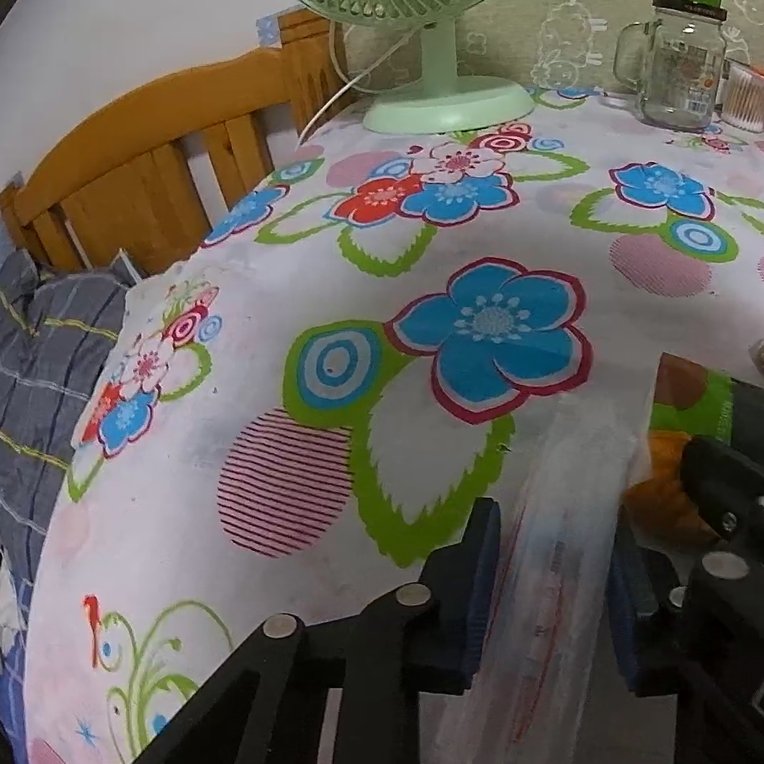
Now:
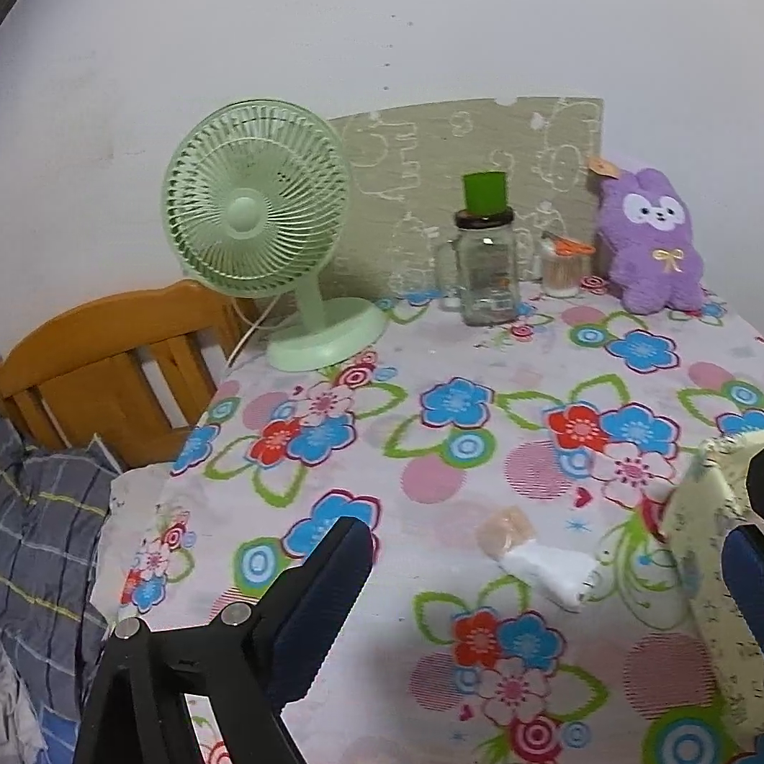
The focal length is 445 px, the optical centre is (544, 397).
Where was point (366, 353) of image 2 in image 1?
[513, 125]
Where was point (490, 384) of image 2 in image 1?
[701, 180]
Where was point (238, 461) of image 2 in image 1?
[315, 220]
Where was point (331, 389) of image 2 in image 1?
[468, 150]
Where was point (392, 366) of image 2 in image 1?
[557, 140]
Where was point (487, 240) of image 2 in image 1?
[691, 29]
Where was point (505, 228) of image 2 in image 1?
[714, 23]
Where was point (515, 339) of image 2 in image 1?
[711, 148]
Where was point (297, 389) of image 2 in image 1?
[414, 148]
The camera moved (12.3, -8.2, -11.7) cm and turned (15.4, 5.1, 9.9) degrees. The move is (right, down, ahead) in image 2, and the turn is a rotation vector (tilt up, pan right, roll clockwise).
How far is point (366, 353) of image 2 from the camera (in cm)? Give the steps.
Match in image 1: (513, 125)
Lens distortion: too large to triangulate
Depth ≈ 50.9 cm
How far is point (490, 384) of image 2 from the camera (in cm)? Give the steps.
Match in image 1: (701, 180)
Lens distortion: too large to triangulate
Depth ≈ 45.1 cm
